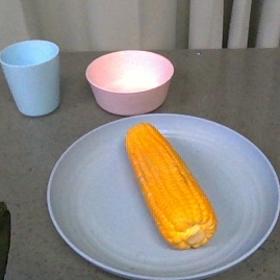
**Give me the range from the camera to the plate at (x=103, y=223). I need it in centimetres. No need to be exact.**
39

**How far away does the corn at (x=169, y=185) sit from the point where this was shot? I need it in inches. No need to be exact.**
15

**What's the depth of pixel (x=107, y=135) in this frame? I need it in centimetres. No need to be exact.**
47

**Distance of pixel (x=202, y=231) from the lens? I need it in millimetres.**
352

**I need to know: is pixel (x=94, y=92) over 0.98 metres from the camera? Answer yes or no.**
No.

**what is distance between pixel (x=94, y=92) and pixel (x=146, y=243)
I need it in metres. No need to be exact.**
0.25

